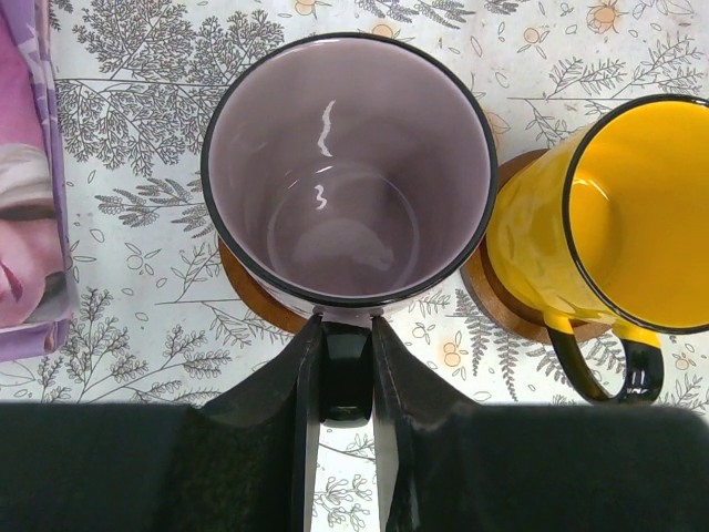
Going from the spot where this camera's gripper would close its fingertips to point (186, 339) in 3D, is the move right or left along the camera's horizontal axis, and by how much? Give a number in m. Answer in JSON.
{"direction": "left", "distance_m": 0.087}

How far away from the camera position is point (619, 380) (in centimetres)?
24.7

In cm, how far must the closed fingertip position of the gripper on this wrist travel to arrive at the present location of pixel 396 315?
9.2

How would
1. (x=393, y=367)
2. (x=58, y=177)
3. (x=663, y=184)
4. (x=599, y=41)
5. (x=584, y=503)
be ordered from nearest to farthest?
(x=584, y=503) < (x=393, y=367) < (x=663, y=184) < (x=58, y=177) < (x=599, y=41)

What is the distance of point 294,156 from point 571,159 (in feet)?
0.333

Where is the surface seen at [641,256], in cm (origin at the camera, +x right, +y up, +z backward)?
(14.4, 0.8, -21.5)

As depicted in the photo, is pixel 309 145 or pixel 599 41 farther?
pixel 599 41

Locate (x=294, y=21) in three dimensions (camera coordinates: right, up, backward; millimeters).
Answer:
(-36, 141, -240)

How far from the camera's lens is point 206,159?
121 mm

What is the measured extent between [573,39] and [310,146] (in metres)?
0.193

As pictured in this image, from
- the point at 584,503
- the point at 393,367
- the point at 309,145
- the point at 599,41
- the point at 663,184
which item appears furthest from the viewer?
the point at 599,41

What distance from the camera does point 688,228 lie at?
191mm

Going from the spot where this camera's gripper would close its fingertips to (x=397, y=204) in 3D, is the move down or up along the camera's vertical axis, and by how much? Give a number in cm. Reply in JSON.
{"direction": "up", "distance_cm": 4.8}

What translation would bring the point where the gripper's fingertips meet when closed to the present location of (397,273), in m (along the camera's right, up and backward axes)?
(0.020, 0.018, -0.029)

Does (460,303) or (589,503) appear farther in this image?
(460,303)

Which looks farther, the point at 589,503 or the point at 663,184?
the point at 663,184

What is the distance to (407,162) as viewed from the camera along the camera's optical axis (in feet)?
0.563

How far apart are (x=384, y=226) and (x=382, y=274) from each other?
0.070 feet

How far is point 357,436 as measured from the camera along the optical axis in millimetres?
233

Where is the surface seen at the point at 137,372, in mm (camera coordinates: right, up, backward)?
(-115, -53, -224)

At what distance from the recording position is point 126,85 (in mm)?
231

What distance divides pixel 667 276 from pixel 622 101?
122 millimetres

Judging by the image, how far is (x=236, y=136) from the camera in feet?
0.437

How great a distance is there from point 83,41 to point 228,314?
16.7cm

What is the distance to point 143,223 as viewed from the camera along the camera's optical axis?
228mm

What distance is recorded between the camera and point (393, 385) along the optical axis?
0.088 meters

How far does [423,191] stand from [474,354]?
0.361 ft
